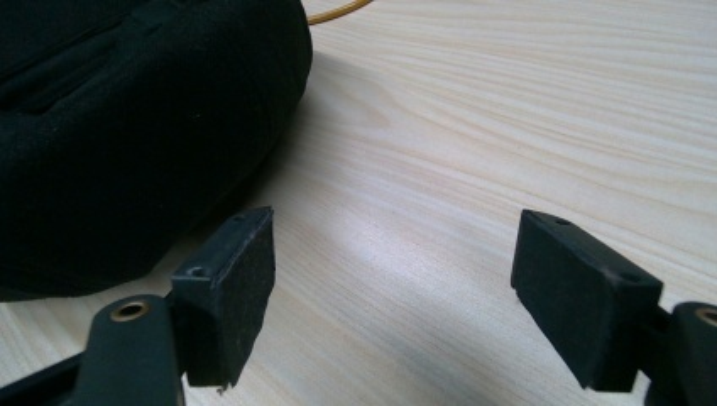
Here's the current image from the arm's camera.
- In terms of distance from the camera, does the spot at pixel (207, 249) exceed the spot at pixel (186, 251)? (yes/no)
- no
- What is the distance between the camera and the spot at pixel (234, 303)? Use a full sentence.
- From the look of it, the spot at pixel (234, 303) is 7.2 cm from the camera.
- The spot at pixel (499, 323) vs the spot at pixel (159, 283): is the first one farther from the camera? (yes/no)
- no
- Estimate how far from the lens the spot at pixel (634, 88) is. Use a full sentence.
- Seen from the camera, the spot at pixel (634, 88) lies at a depth of 19.4 cm.
